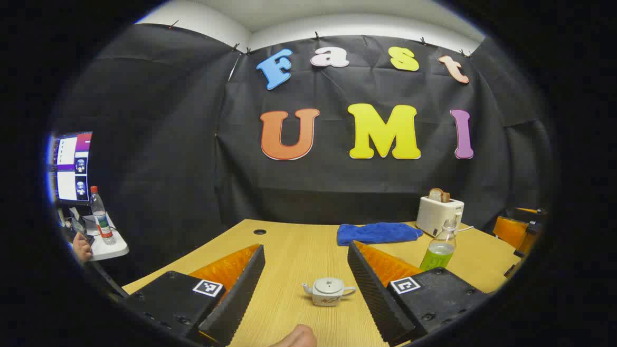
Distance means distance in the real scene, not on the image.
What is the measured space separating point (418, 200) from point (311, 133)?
2.088 ft

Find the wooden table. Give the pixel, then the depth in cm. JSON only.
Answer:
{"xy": [293, 246], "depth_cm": 49.0}

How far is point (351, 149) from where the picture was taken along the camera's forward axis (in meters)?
0.741

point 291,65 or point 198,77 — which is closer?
point 198,77

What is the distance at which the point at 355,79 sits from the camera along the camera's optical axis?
75.1 cm

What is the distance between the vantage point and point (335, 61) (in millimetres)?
794

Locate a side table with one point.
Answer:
(105, 246)

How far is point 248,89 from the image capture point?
860mm

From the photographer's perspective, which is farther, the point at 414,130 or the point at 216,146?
the point at 216,146

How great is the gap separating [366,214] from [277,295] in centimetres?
57.3

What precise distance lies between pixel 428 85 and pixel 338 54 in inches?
23.00

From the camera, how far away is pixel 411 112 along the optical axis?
67.4cm

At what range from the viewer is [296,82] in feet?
2.756

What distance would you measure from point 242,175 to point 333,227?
53.2cm

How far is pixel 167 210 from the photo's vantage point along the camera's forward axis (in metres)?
0.574

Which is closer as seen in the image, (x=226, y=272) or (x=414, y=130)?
(x=226, y=272)

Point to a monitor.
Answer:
(69, 164)

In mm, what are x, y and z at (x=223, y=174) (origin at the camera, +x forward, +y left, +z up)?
(842, 465, -6)

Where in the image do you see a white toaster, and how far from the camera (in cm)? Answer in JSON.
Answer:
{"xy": [439, 215], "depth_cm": 46.2}

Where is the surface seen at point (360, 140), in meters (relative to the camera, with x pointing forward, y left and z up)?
(0.732, -0.236, 0.171)

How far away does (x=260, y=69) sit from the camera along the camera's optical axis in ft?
2.828

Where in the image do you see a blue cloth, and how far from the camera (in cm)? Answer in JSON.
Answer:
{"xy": [377, 232], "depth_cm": 52.4}

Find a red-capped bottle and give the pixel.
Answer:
(100, 215)
